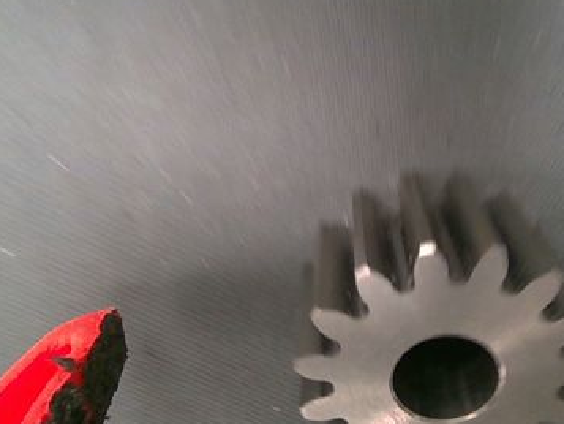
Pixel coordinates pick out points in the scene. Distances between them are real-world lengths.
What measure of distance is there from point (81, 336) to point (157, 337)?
27 mm

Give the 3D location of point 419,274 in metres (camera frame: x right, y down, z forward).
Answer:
(0.018, 0.008, 0.081)

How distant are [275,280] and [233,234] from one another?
12mm

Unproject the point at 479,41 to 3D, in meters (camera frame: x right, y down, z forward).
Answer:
(0.031, -0.027, 0.094)

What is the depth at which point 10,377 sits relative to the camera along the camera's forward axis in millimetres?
80

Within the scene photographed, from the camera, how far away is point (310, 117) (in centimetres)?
10.0

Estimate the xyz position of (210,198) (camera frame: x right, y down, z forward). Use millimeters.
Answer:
(-12, -2, 106)

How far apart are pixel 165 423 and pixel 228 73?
0.239ft

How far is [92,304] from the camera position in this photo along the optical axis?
4.58 inches

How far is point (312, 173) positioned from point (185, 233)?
0.081 feet

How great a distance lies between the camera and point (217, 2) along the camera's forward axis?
94 mm

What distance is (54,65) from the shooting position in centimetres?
9.9

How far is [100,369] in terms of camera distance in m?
0.094

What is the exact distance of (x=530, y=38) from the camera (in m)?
0.093

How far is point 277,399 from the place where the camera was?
0.124 meters

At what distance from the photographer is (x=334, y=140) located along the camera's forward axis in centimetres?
10.1

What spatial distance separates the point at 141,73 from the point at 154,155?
0.014 metres

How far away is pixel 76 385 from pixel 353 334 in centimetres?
3.7
